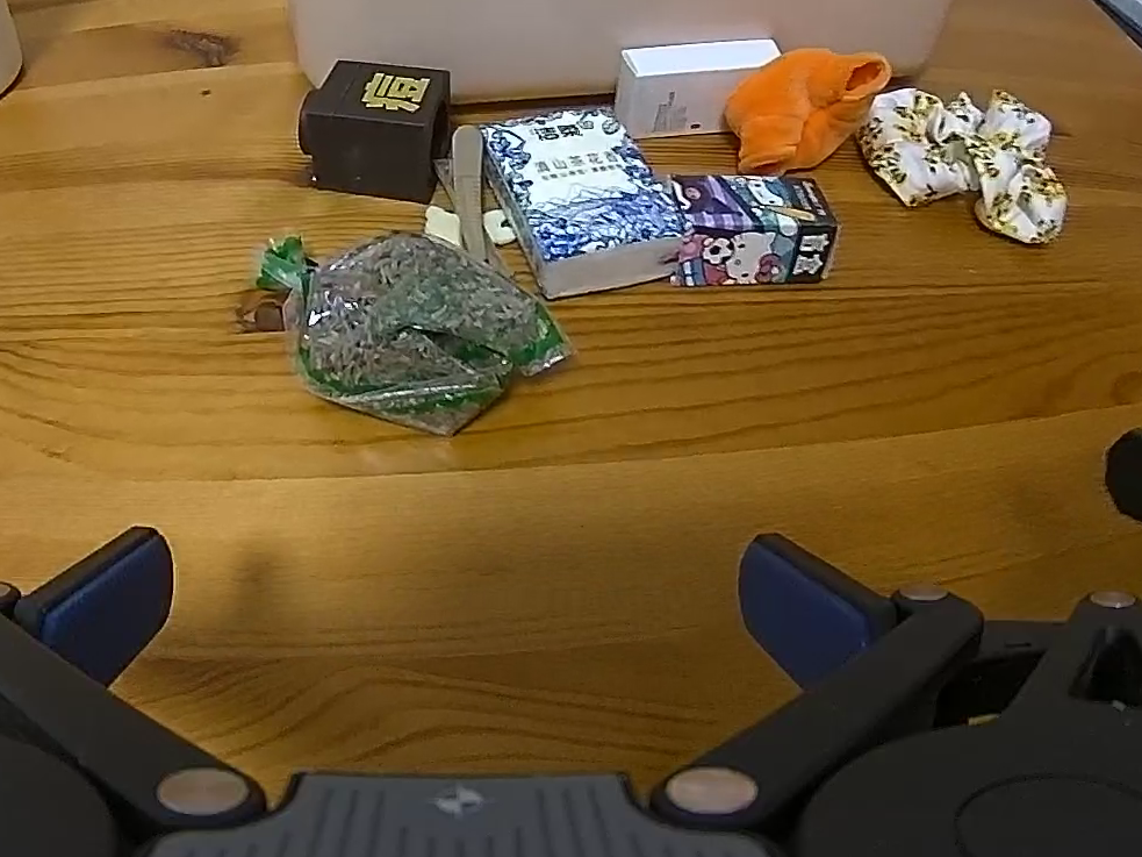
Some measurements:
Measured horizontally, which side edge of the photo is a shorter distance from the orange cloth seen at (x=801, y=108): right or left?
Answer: right
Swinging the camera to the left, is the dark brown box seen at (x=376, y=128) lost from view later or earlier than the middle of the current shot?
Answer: later
